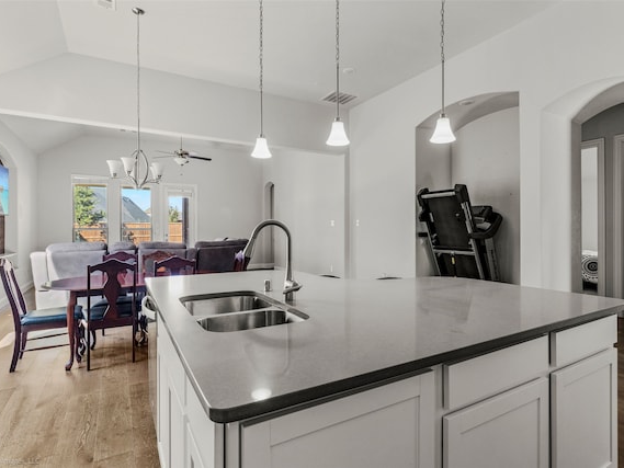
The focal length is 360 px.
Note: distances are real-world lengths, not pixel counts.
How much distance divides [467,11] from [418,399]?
3741 mm

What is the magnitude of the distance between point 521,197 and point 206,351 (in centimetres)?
370

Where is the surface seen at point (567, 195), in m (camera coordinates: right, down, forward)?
(2.56, -0.38, 3.59)

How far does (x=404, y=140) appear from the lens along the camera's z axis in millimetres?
5049

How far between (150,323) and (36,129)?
20.4 ft

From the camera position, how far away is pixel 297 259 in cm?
847

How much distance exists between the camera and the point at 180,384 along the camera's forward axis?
111cm

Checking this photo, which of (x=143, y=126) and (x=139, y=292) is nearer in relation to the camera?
(x=139, y=292)

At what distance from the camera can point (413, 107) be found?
490 centimetres

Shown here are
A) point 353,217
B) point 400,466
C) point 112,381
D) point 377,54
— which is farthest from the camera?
point 353,217

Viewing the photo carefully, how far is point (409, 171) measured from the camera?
4.96m

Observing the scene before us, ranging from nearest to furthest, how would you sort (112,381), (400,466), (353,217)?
(400,466), (112,381), (353,217)

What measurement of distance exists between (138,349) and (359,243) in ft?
11.7

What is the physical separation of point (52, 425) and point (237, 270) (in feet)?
8.80

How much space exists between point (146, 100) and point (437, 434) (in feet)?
16.4

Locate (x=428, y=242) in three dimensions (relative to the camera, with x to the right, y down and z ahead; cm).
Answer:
(159, 12, 491)

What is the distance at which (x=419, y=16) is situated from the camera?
350 cm

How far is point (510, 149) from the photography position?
4.54m

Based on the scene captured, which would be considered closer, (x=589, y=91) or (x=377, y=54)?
(x=589, y=91)

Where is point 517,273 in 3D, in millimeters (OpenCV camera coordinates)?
(2537, 489, 4433)

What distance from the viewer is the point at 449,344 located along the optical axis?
1018 mm

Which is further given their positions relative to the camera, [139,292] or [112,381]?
[139,292]

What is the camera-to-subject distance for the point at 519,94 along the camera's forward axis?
3.75 meters
